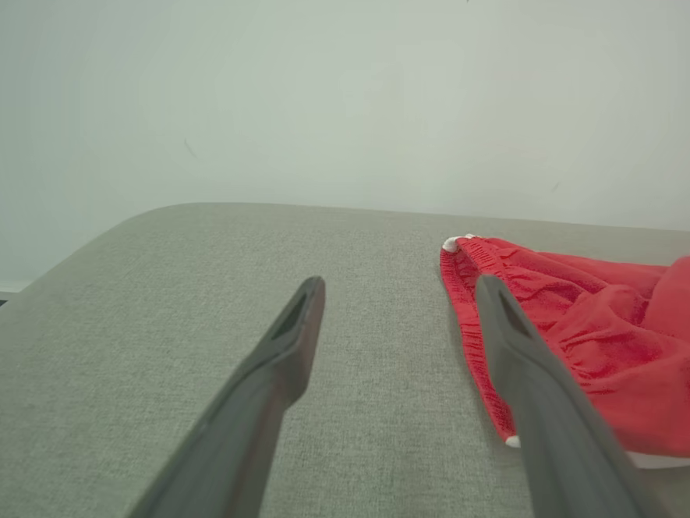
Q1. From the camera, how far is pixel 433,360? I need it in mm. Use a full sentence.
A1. In camera coordinates, pixel 433,360 has a depth of 237 millimeters.

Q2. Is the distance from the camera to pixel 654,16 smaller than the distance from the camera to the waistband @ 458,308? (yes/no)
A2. no

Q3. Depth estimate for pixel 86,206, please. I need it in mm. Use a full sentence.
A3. From where the picture was taken, pixel 86,206 is about 710 millimeters away.

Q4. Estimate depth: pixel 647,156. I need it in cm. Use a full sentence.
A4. The z-distance from the camera to pixel 647,156 is 54.2 centimeters.

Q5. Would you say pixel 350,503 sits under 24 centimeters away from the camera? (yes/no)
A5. yes

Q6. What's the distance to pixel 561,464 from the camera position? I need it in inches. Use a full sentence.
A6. The distance from the camera to pixel 561,464 is 2.3 inches.

